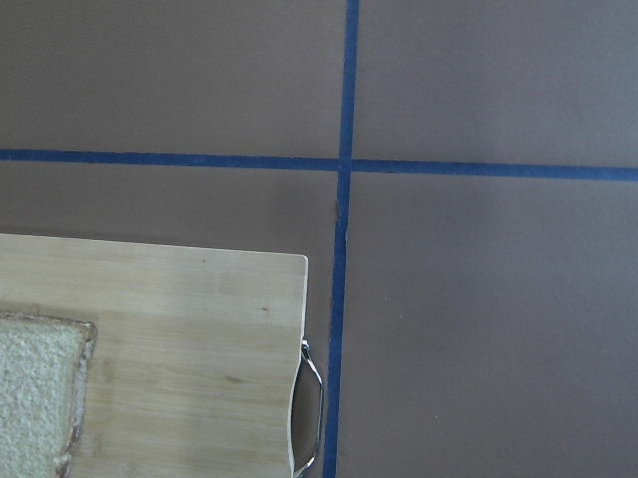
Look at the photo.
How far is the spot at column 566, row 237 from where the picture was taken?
roughly 35.8 cm
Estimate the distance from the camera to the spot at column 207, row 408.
roughly 35.8 cm
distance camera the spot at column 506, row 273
roughly 36.0 cm
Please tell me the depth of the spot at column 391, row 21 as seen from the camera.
roughly 38.2 cm
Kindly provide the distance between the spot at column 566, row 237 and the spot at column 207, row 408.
roughly 30.9 cm
